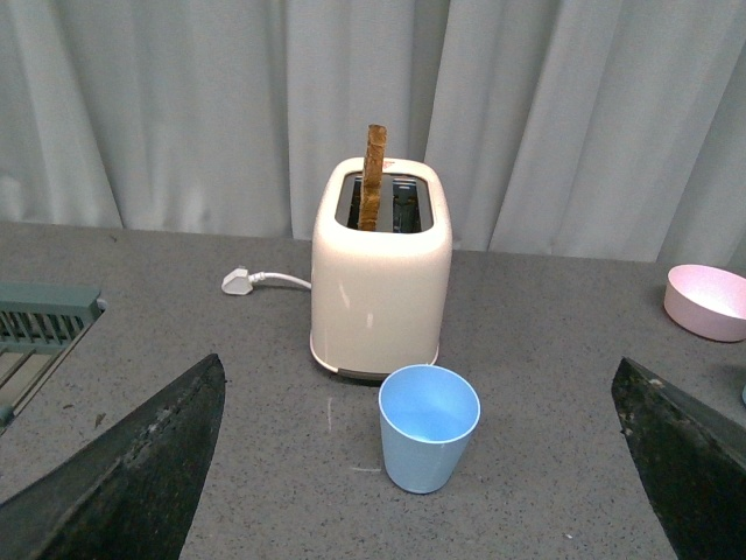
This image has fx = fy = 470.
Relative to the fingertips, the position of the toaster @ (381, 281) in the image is higher.
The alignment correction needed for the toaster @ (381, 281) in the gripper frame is 2 millimetres to the left and 134 millimetres down.
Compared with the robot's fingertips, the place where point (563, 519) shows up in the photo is lower.
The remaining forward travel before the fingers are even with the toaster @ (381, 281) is 278 millimetres.
